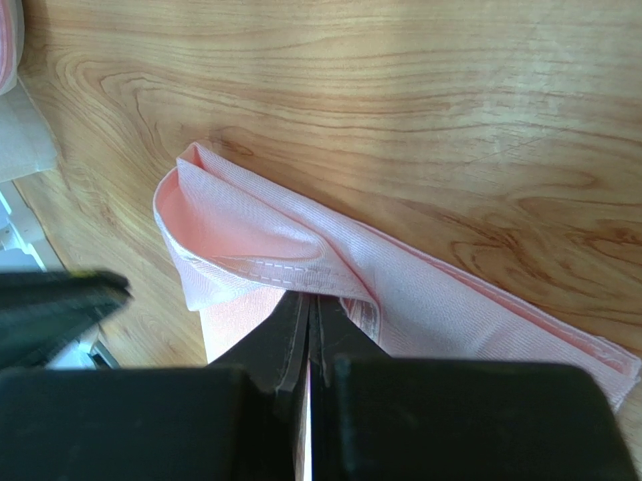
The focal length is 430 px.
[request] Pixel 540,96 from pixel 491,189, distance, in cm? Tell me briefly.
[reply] The direct distance between pixel 540,96 and pixel 491,189 works out to 2.2 cm.
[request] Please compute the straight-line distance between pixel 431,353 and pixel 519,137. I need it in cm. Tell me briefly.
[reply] distance from pixel 431,353 to pixel 519,137 is roughly 6.5 cm
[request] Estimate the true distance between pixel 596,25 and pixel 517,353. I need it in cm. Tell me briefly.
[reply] Measured point to point, pixel 596,25 and pixel 517,353 are 7.2 cm apart.
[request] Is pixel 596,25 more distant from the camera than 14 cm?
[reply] No.
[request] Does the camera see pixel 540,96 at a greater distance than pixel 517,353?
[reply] No.
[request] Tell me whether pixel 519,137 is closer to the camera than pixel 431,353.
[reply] Yes.
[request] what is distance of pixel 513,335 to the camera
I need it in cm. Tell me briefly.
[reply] Seen from the camera, pixel 513,335 lies at a depth of 10.5 cm.
